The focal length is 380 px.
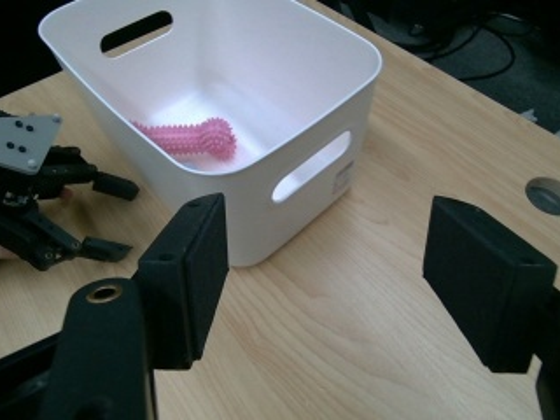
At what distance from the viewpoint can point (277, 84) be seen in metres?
0.415

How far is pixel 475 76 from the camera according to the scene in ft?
4.968

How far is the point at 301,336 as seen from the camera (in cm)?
31.4

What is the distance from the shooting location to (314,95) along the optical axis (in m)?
0.376

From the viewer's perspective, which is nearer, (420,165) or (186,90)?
(420,165)

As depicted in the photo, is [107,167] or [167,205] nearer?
[167,205]

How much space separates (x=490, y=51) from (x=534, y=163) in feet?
4.917

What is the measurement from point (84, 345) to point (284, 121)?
0.399 m

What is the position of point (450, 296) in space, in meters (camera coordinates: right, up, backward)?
(0.041, -0.021, -0.090)

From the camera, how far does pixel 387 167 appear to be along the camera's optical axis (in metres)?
0.409

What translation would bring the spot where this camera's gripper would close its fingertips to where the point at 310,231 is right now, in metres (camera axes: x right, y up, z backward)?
(0.017, -0.015, -0.257)

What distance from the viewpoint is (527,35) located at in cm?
165.2

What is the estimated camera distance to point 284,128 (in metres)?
0.437

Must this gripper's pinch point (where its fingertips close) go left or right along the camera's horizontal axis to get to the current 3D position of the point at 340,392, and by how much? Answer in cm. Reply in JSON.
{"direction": "right", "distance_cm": 3.3}

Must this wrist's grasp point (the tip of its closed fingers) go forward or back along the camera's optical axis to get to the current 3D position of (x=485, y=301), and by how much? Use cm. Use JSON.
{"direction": "back", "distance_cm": 3.5}

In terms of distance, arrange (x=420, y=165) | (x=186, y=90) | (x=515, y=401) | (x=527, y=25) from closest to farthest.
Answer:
(x=515, y=401), (x=420, y=165), (x=186, y=90), (x=527, y=25)

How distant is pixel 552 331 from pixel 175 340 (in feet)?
0.233

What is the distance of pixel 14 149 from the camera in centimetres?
27.0

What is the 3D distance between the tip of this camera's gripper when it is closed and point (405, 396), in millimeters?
233

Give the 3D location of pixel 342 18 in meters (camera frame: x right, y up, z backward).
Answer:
(0.098, 0.300, -0.589)

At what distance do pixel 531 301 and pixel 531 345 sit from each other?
10mm

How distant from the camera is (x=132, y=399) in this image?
0.157 feet

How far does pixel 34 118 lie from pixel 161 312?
0.933ft

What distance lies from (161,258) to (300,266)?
28.2cm

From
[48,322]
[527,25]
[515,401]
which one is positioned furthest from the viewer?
[527,25]

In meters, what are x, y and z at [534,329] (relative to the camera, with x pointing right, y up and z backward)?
(0.050, -0.024, -0.072)

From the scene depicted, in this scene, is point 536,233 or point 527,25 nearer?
point 536,233
